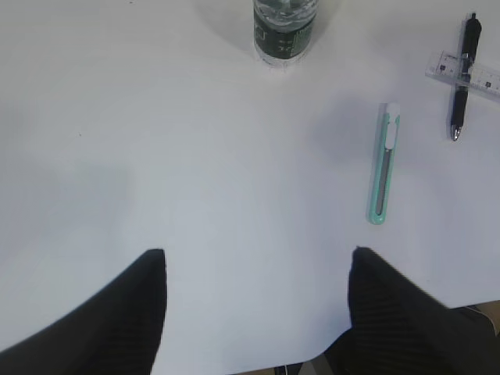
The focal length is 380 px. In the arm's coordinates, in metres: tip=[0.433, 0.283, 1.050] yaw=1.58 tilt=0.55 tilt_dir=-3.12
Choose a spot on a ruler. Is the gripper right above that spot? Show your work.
Ruler: at (443, 68)
Going straight down, the gripper lands at: (255, 255)
Gap right in the picture: about 0.204 m
Gap up in the picture: about 0.202 m
Picture right, in the arm's axes = (cos(yaw), sin(yaw)) = (cos(1.58), sin(1.58)) = (-0.009, 1.000)
Picture up, in the arm's axes = (-sin(yaw), cos(yaw)) = (-1.000, -0.009)
Move = gap right * picture right + gap up * picture up = 0.204 * (-0.009, 1.000) + 0.202 * (-1.000, -0.009) = (-0.204, 0.202) m
Goal = tip + move = (0.433, 0.283) + (-0.204, 0.202) = (0.229, 0.485) m
Distance to move = sqrt((-0.204)^2 + 0.202^2) = 0.287 m
Lined up (within 0.02 m)? 0.287 >= 0.02, so no
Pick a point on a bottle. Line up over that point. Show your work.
Bottle: at (283, 21)
Going straight down, the gripper lands at: (255, 255)
Gap right in the picture: about 0.024 m
Gap up in the picture: about 0.203 m
Picture right, in the arm's axes = (cos(yaw), sin(yaw)) = (cos(1.58), sin(1.58)) = (-0.009, 1.000)
Picture up, in the arm's axes = (-sin(yaw), cos(yaw)) = (-1.000, -0.009)
Move = gap right * picture right + gap up * picture up = 0.024 * (-0.009, 1.000) + 0.203 * (-1.000, -0.009) = (-0.203, 0.022) m
Goal = tip + move = (0.433, 0.283) + (-0.203, 0.022) = (0.230, 0.305) m
Distance to move = sqrt((-0.203)^2 + 0.022^2) = 0.204 m
Already lined up (within 0.02 m)? 0.204 >= 0.02, so no
